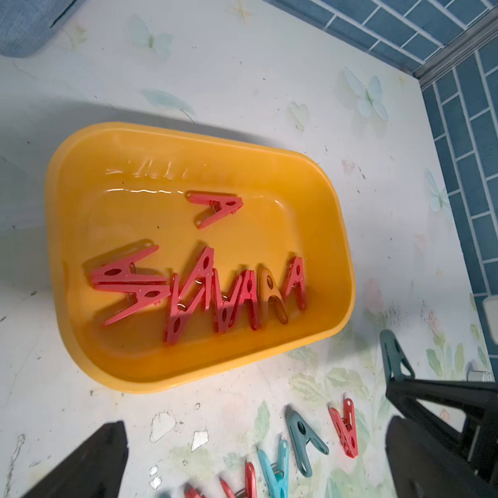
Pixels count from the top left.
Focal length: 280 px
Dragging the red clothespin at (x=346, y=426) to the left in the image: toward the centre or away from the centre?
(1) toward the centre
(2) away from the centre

(1)

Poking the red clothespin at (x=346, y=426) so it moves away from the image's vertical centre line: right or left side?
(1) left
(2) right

(1)

